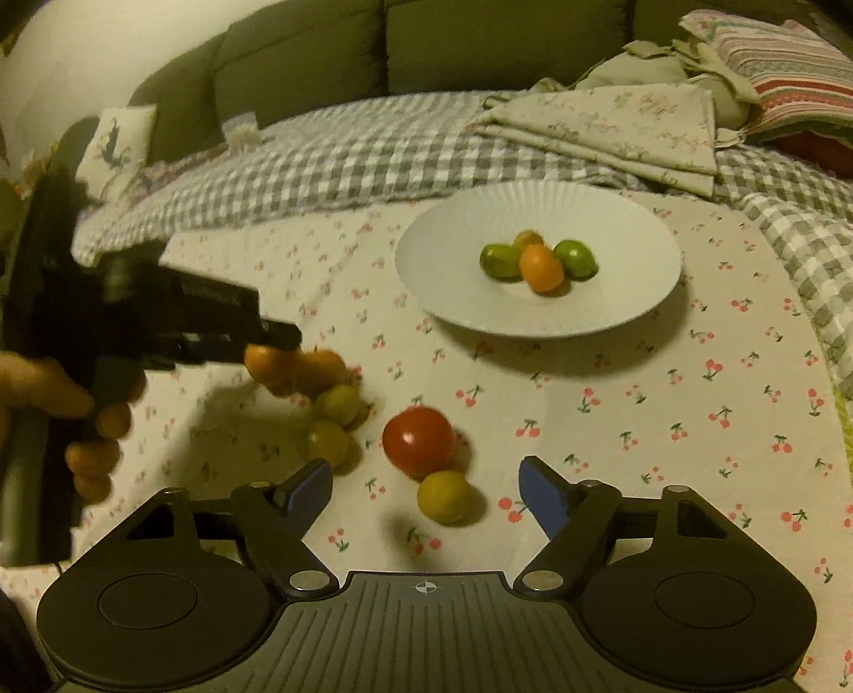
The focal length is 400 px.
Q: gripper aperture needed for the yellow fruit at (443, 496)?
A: roughly 1.1 inches
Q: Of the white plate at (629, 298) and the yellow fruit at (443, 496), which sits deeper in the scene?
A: the white plate
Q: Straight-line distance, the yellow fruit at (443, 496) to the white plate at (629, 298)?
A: roughly 6.6 inches
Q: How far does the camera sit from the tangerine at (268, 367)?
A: roughly 9.1 inches
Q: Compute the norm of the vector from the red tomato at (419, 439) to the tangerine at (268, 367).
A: roughly 4.2 inches
